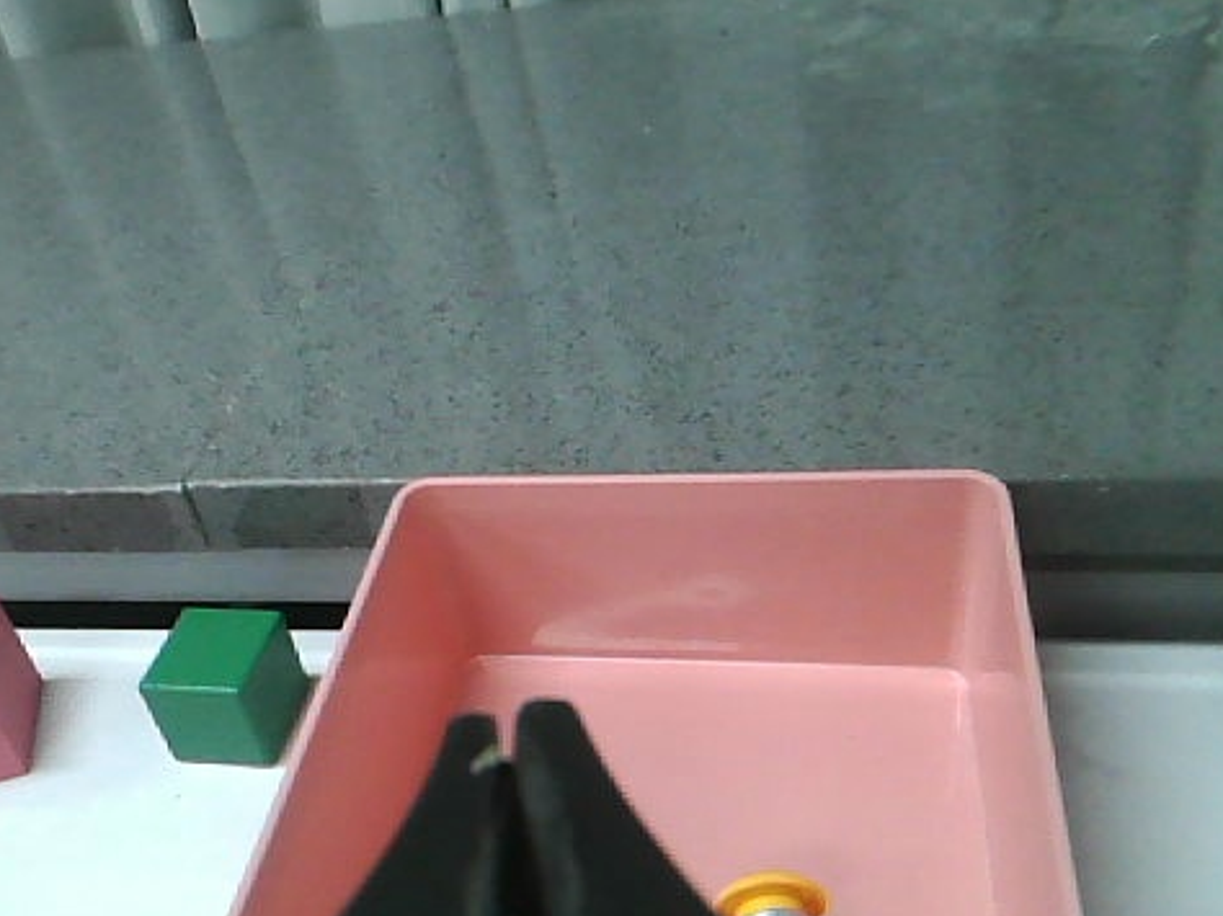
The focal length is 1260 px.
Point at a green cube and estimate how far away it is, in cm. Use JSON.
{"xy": [228, 687], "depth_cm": 52.1}
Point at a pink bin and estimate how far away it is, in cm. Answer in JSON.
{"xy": [795, 661], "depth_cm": 53.2}
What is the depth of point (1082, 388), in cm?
50.9
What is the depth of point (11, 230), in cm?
84.6
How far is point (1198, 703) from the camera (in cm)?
49.2
